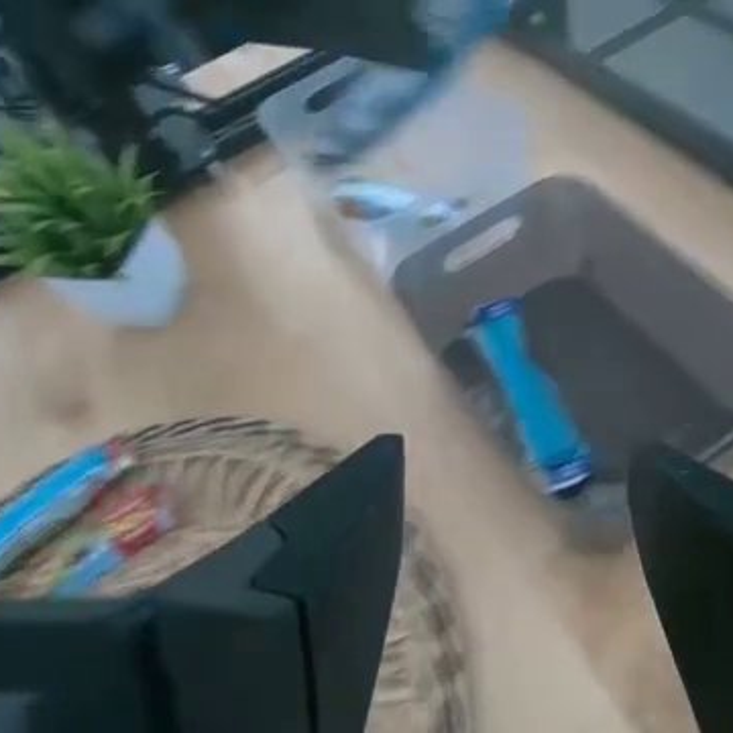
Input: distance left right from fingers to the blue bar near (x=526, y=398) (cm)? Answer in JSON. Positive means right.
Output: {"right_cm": 3.0}
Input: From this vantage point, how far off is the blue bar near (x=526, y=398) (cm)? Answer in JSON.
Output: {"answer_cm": 39.1}
